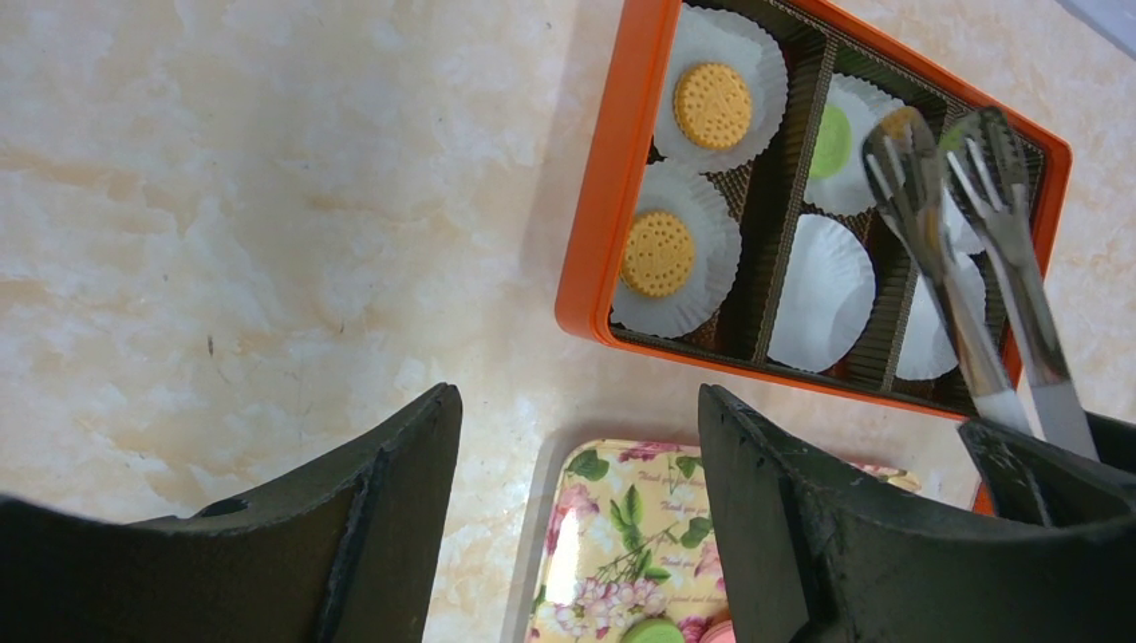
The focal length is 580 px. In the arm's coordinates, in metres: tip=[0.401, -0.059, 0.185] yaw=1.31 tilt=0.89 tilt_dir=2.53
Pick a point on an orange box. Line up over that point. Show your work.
Orange box: pixel (632, 93)
Spot straight below the gripper: (452, 344)
Offset right in the image ≈ 0.080 m
Offset up in the image ≈ 0.125 m
Image right, in the arm's axes = (cos(yaw), sin(yaw)) = (cos(1.31), sin(1.31)) = (0.258, 0.966)
Image up, in the arm's axes = (-sin(yaw), cos(yaw)) = (-0.966, 0.258)
Move = offset right * image right + offset up * image up = 0.080 * (0.258, 0.966) + 0.125 * (-0.966, 0.258) = (-0.100, 0.110) m
New position = tip + move = (0.401, -0.059) + (-0.100, 0.110) = (0.301, 0.051) m
Distance to move = sqrt((-0.100)^2 + 0.110^2) = 0.149 m
Already lined up (within 0.02 m)? 0.149 >= 0.02, so no
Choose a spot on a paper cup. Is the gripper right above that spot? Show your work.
Paper cup: pixel (679, 193)
Spot straight below the gripper: (452, 344)
Offset right in the image ≈ 0.125 m
Offset up in the image ≈ 0.083 m
Image right, in the arm's axes = (cos(yaw), sin(yaw)) = (cos(1.31), sin(1.31)) = (0.258, 0.966)
Image up, in the arm's axes = (-sin(yaw), cos(yaw)) = (-0.966, 0.258)
Move = offset right * image right + offset up * image up = 0.125 * (0.258, 0.966) + 0.083 * (-0.966, 0.258) = (-0.048, 0.142) m
New position = tip + move = (0.401, -0.059) + (-0.048, 0.142) = (0.353, 0.083) m
Distance to move = sqrt((-0.048)^2 + 0.142^2) = 0.150 m
Lined up (within 0.02 m)? 0.150 >= 0.02, so no
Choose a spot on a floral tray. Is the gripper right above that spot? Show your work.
Floral tray: pixel (628, 561)
Spot straight below the gripper: (452, 344)
Offset right in the image ≈ 0.105 m
Offset up in the image ≈ -0.135 m
Image right, in the arm's axes = (cos(yaw), sin(yaw)) = (cos(1.31), sin(1.31)) = (0.258, 0.966)
Image up, in the arm's axes = (-sin(yaw), cos(yaw)) = (-0.966, 0.258)
Move = offset right * image right + offset up * image up = 0.105 * (0.258, 0.966) + (-0.135) * (-0.966, 0.258) = (0.158, 0.067) m
New position = tip + move = (0.401, -0.059) + (0.158, 0.067) = (0.559, 0.008) m
Distance to move = sqrt(0.158^2 + 0.067^2) = 0.172 m
Lined up (within 0.02 m)? 0.172 >= 0.02, so no
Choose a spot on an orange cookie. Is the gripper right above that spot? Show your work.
Orange cookie: pixel (712, 93)
Spot straight below the gripper: (452, 344)
Offset right in the image ≈ 0.142 m
Offset up in the image ≈ 0.140 m
Image right, in the arm's axes = (cos(yaw), sin(yaw)) = (cos(1.31), sin(1.31)) = (0.258, 0.966)
Image up, in the arm's axes = (-sin(yaw), cos(yaw)) = (-0.966, 0.258)
Move = offset right * image right + offset up * image up = 0.142 * (0.258, 0.966) + 0.140 * (-0.966, 0.258) = (-0.099, 0.173) m
New position = tip + move = (0.401, -0.059) + (-0.099, 0.173) = (0.302, 0.114) m
Distance to move = sqrt((-0.099)^2 + 0.173^2) = 0.199 m
Lined up (within 0.02 m)? 0.199 >= 0.02, so no
